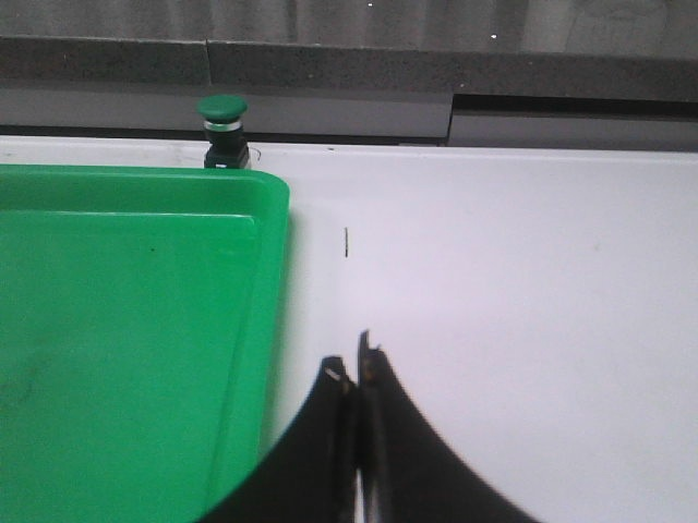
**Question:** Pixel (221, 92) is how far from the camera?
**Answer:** Approx. 49.7 centimeters

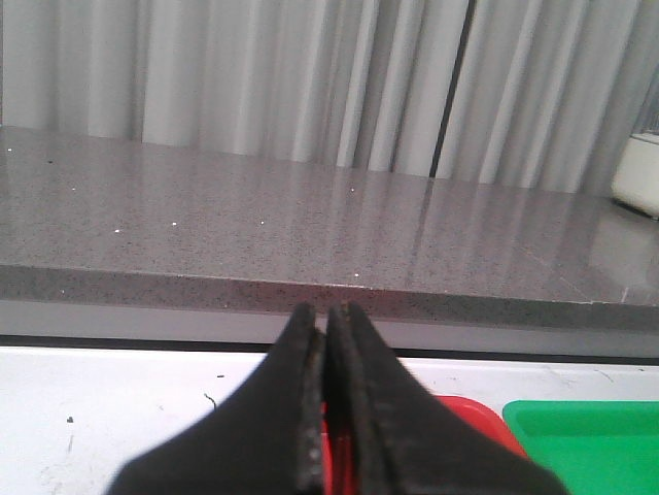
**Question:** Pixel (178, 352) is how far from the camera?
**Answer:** Approx. 58.1 centimeters

